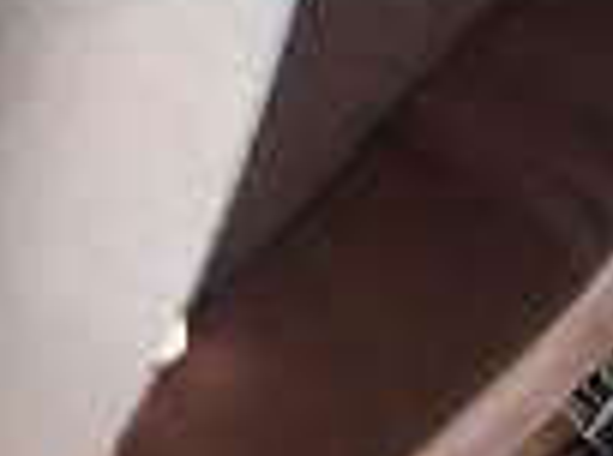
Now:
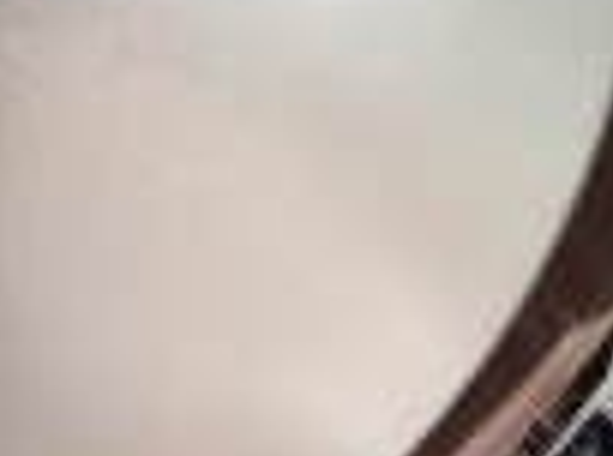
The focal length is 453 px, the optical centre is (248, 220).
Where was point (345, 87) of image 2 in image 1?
out of view
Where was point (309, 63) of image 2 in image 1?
out of view
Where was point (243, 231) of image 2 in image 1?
out of view
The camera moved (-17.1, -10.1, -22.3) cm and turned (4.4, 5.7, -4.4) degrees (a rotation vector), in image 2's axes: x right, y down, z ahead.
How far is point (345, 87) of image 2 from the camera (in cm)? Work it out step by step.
Match in image 1: out of view, so can't triangulate
Estimated depth: about 15.0 cm
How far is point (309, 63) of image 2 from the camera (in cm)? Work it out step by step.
Match in image 1: out of view, so can't triangulate
Estimated depth: about 14.0 cm
